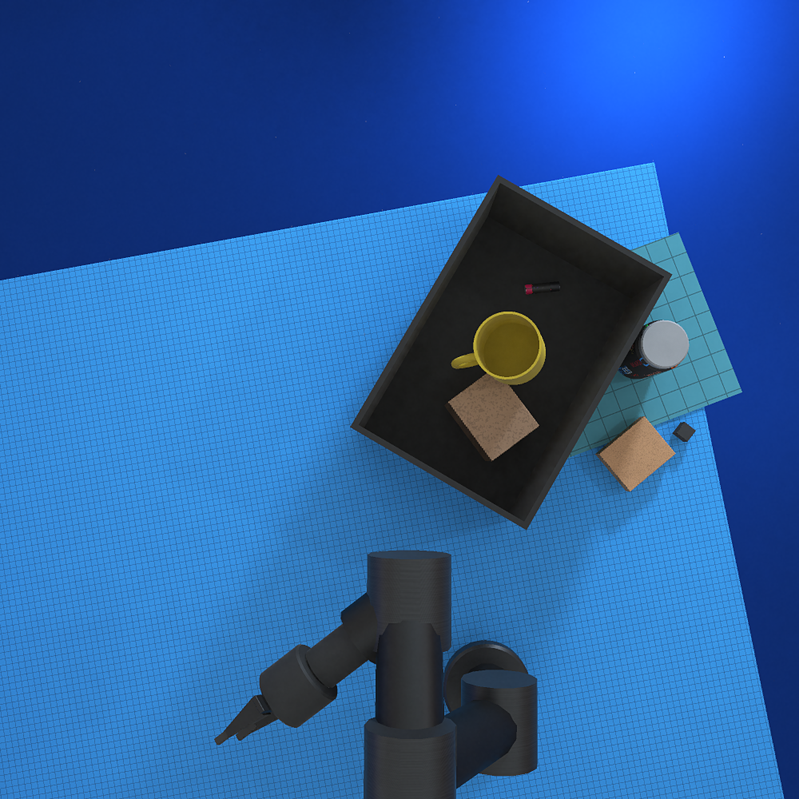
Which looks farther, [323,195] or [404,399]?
[323,195]

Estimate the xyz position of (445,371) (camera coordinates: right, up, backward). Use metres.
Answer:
(0.067, 0.042, -1.338)

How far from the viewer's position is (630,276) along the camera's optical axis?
1.249m

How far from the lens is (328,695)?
1.014 meters

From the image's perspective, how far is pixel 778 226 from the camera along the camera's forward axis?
1.980 metres

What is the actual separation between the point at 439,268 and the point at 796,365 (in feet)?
3.308

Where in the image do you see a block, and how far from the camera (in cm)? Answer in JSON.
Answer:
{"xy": [684, 431], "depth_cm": 131.8}

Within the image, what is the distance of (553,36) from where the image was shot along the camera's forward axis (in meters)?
2.005

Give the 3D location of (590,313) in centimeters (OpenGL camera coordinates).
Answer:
(28.2, 12.6, -134.3)

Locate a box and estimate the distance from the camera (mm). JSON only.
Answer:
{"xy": [635, 454], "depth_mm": 1308}

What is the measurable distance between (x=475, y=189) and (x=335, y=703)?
114.6 centimetres

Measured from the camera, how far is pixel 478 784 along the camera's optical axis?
1308mm

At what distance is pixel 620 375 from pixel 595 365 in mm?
53

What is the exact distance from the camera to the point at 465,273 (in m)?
1.347

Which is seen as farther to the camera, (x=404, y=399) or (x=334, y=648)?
(x=404, y=399)

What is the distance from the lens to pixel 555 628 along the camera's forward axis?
1.321m

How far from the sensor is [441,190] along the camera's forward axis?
1.984 m

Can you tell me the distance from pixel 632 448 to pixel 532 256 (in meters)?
0.316
